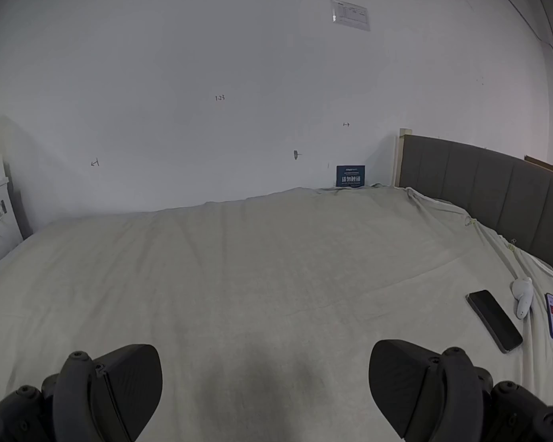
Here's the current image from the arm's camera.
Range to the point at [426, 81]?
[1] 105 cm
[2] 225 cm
1
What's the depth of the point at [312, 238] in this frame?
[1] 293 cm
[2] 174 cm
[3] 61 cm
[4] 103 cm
3
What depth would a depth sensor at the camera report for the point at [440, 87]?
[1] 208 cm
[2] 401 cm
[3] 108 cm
3
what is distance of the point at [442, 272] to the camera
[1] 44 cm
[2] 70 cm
1
